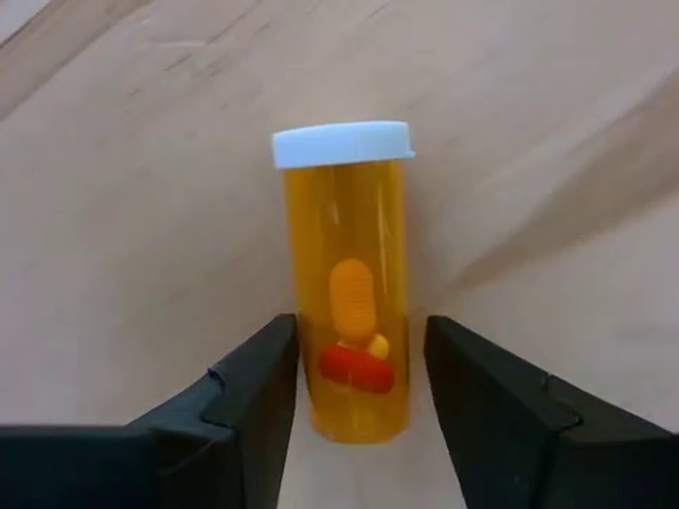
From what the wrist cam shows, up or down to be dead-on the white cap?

up

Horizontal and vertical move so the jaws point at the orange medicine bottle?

0.2 inches left / 0.7 inches up

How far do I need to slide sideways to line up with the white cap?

0.3 inches left

